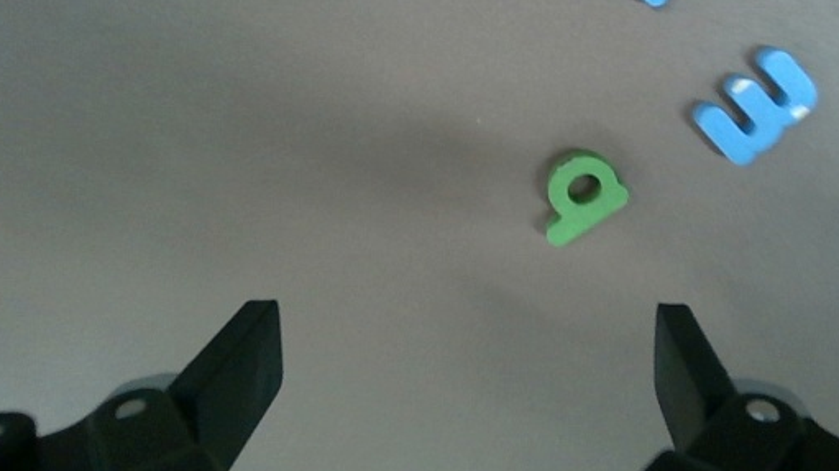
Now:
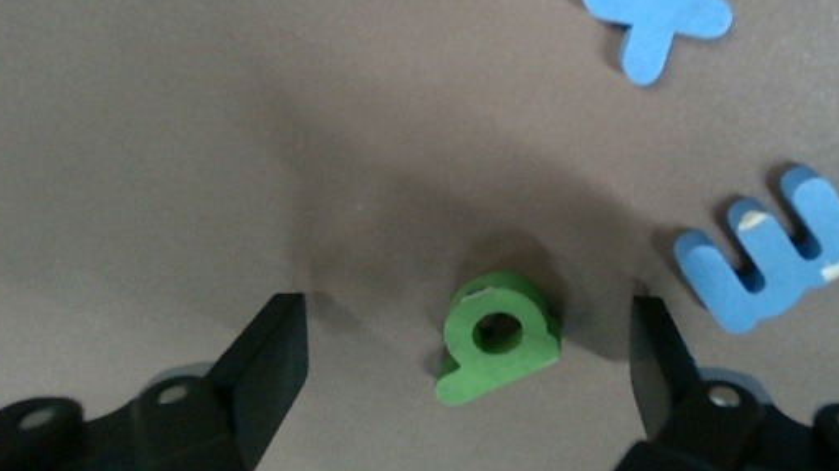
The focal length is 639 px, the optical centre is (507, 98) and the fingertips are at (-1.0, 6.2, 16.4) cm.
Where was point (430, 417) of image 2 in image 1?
[545, 256]
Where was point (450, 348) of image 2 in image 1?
[554, 205]
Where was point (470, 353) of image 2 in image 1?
[567, 206]
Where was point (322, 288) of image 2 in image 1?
[453, 182]
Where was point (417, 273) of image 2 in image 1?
[522, 158]
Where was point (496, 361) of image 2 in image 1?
[585, 209]
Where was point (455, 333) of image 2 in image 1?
[556, 194]
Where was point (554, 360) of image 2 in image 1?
[624, 202]
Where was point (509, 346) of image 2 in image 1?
[593, 197]
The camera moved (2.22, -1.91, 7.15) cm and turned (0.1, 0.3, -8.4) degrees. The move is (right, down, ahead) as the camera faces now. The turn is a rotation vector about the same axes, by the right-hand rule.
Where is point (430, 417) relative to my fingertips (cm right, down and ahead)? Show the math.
In image 1: (545, 256)
Lens distortion: small
Without the rotation = (545, 256) rotated by (-0.1, -0.3, 8.4) degrees = (518, 261)
Shift in y = 261 - 417 = -156 px
Pixels from centre = 261 - 98 = 163 px
Depth = (focal length * move down - pixels from centre * move ahead) / shift = (639 * (-1.91) - 163 * 7.15) / (-156) = (-1220.49 - 1165.45) / (-156) = -2385.94 / (-156) = 15.3 cm
Right of the camera = (x - centre x) * depth / focal length = (430 - 507) * 15.3 / 639 = -1.8 cm
Down from the camera = (y - centre y) * depth / focal length = (417 - 98) * 15.3 / 639 = 7.6 cm
Offset = (right, down, depth) - fingertips = (-1.8, 7.6, 15.3) - (-1.0, 6.2, 16.4) = (-0.8, 1.4, -1.1) cm
Between the fingers? maybe
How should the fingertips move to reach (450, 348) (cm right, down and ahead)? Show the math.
In image 1: (554, 205)
Lens distortion: small
Without the rotation = (554, 205) rotated by (-0.1, -0.3, 8.4) degrees = (534, 212)
Shift in y = 212 - 348 = -136 px
Pixels from centre = 212 - 98 = 114 px
Depth = (focal length * move down - pixels from centre * move ahead) / shift = (639 * (-1.91) - 114 * 7.15) / (-136) = (-1220.49 - 815.1) / (-136) = -2035.59 / (-136) = 15.0 cm
Right of the camera = (x - centre x) * depth / focal length = (450 - 507) * 15.0 / 639 = -1.3 cm
Down from the camera = (y - centre y) * depth / focal length = (348 - 98) * 15.0 / 639 = 5.9 cm
Offset = (right, down, depth) - fingertips = (-1.3, 5.9, 15.0) - (-1.0, 6.2, 16.4) = (-0.3, -0.3, -1.4) cm
Between the fingers? yes
